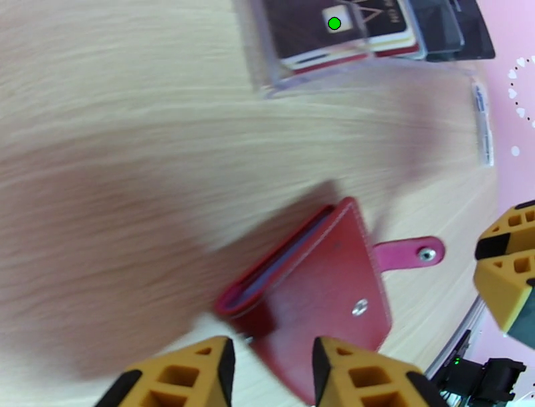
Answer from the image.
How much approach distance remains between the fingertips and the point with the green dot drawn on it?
5.1cm.
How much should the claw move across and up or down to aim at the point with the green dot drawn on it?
Right by 2.3cm, up by 10.7cm.
